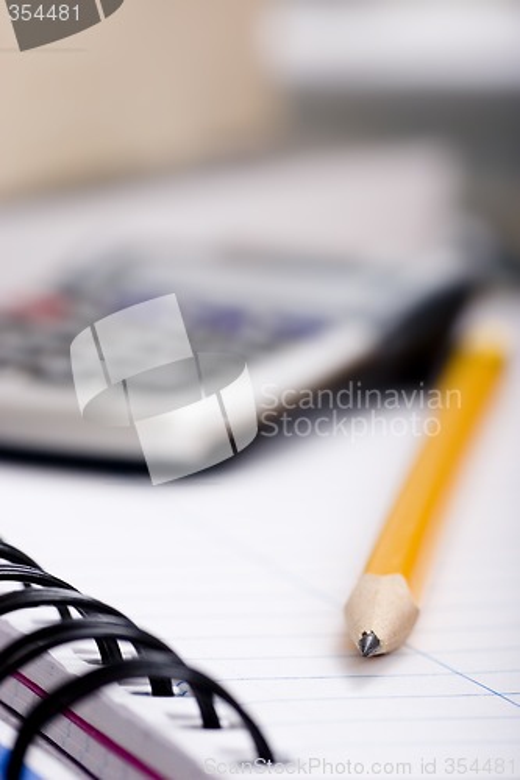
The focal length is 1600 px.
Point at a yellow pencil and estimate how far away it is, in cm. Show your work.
Location: (423, 504)
Opposite edges: (364, 654), (486, 333)
Span in the image = sqrt((486 - 364)^2 + (654 - 333)^2) = 343 px
Physical span ≈ 4.3 cm
Distance from the camera = focal length * physical span / span in the image = 1600 * 4.3 / 343 = 20.1 cm
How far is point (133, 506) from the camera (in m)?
0.215
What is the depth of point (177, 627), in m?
0.182
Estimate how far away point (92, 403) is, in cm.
22.5
